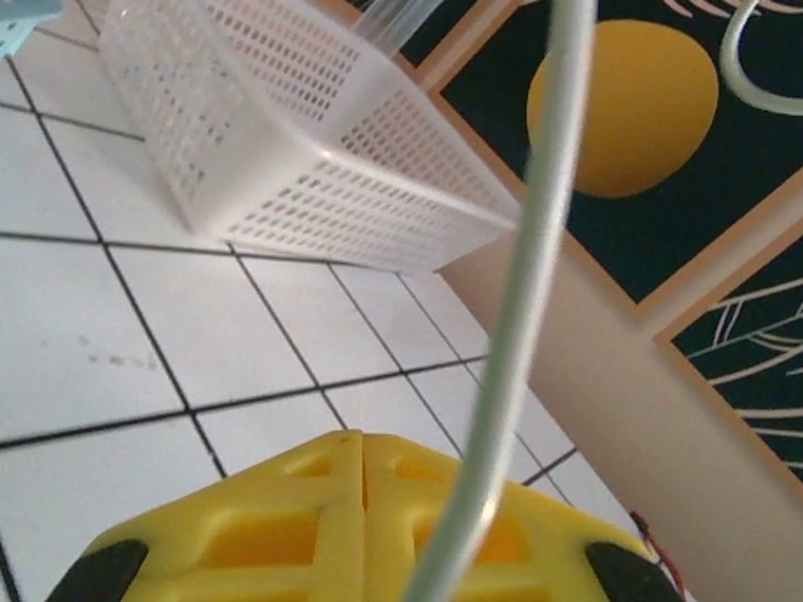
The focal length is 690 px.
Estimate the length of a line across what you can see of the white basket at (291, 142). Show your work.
Real span ≈ 32.6 cm
Opposite edges: (106, 24), (464, 253)
Apparent span = √((464 - 106)² + (253 - 24)²) = 425 px
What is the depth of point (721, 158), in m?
0.619
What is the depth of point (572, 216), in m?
0.684
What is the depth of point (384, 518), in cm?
6.8
